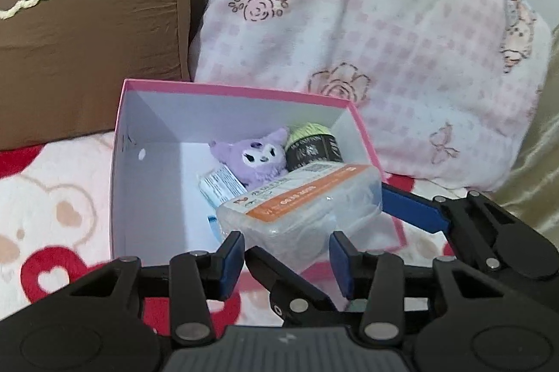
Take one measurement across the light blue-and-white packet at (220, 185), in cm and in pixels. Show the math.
Actual size ≈ 4.5 cm
Endpoints: (205, 197), (235, 176)
Size in the image = √((235 − 205)² + (197 − 176)²) = 37 px
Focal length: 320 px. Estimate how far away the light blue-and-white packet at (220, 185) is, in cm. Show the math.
Depth = focal length × actual size / size in the image = 320 × 4.5 / 37 = 38.9 cm
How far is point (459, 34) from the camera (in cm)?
39.7
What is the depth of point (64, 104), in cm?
31.1
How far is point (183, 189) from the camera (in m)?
0.377
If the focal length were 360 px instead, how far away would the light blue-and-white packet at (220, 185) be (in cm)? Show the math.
Depth = focal length × actual size / size in the image = 360 × 4.5 / 37 = 43.8 cm
